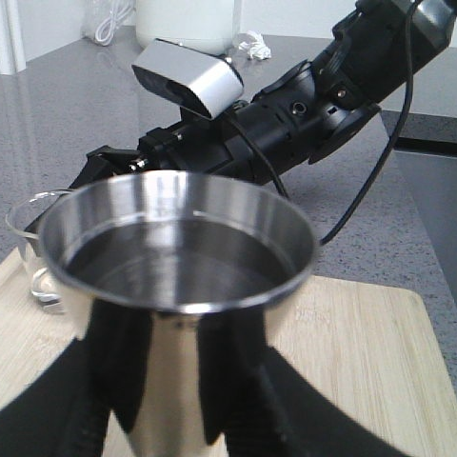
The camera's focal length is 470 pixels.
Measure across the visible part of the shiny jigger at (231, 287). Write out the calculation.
Physical size: about 3.9 cm
Endpoints: (84, 343), (314, 257)
Size in pixels = sqrt((314 - 84)^2 + (343 - 257)^2) = 246 px
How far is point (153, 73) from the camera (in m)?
0.260
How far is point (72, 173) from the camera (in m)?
0.493
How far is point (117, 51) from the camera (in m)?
1.017
